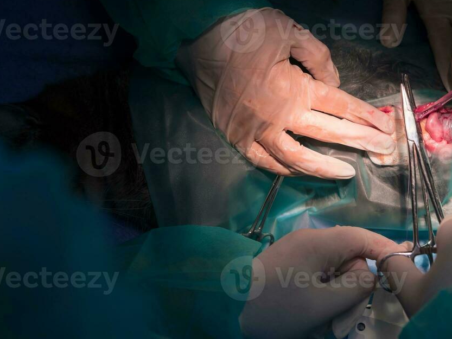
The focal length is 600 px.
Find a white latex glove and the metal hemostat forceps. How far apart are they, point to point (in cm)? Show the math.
White latex glove: pixel (278, 94), depth ≈ 46.6 cm
Metal hemostat forceps: pixel (417, 185), depth ≈ 45.9 cm
Offset in the image plane ≈ 12.8 cm
Depth offset = 46.6 - 45.9 = 0.7 cm
Distance = √(offset in the image plane² + depth offset²) = √(12.8² + 0.7²) = 12.8 cm
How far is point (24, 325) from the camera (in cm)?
33.9
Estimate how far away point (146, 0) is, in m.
0.47
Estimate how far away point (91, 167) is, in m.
0.44
